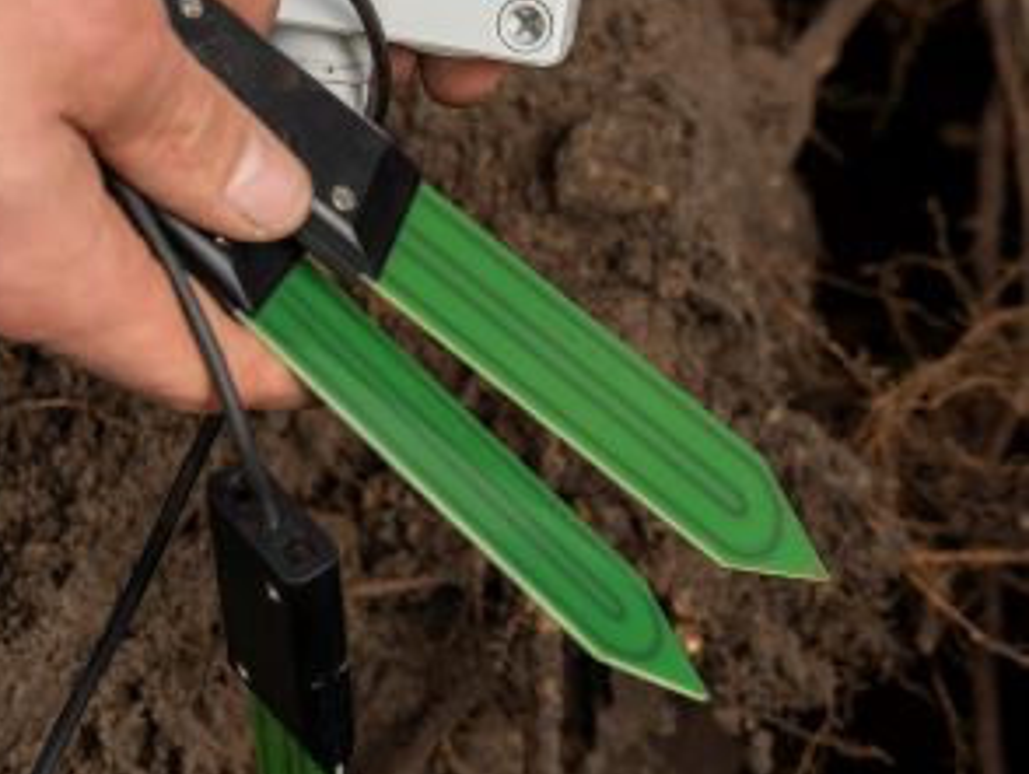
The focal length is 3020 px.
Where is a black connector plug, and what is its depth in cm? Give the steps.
Pixel: (285, 614)
Edge pixels: (236, 471), (334, 768)
Size in pixels = √((334 − 236)² + (768 − 471)²) = 313 px
True size ≈ 5.3 cm
Distance = focal length × true size ÷ size in pixels = 3020 × 5.3 ÷ 313 = 51.1 cm
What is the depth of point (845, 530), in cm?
69.9
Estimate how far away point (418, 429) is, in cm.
50.7
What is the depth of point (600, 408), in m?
0.521
